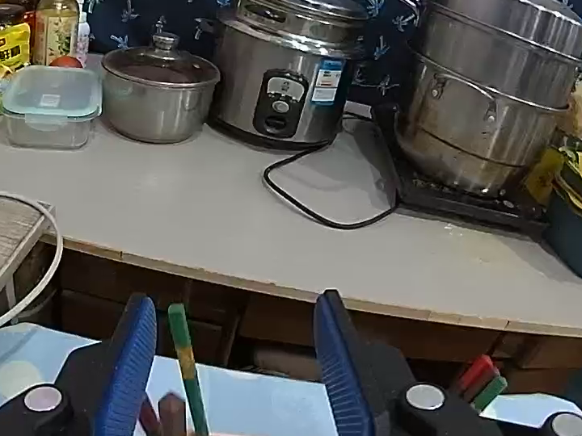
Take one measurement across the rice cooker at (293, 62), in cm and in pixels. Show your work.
Physical size ≈ 22.2 cm
Edges: (217, 47), (352, 74)
Apparent size = √((352 - 217)² + (74 - 47)²) = 138 px
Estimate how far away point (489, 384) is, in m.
0.218
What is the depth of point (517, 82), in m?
0.606
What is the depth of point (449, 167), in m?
0.702
